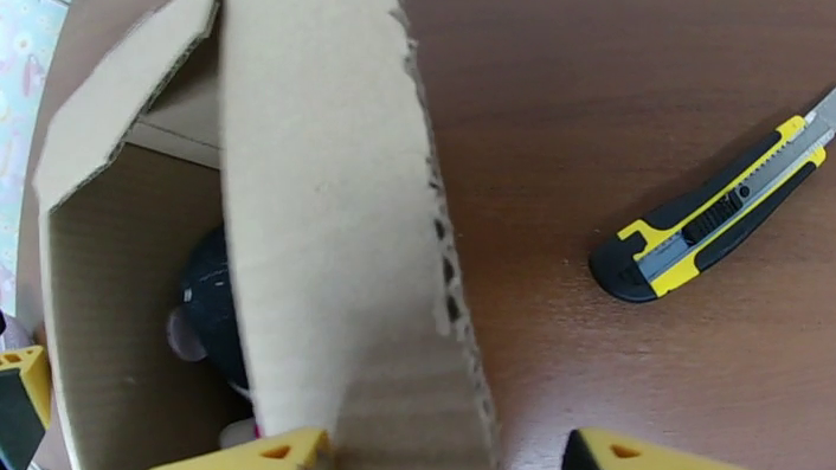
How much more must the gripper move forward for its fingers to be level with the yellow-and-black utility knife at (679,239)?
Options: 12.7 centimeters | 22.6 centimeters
12.7 centimeters

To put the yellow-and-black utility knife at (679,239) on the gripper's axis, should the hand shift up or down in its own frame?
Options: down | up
down

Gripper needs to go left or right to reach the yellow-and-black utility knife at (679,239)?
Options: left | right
right

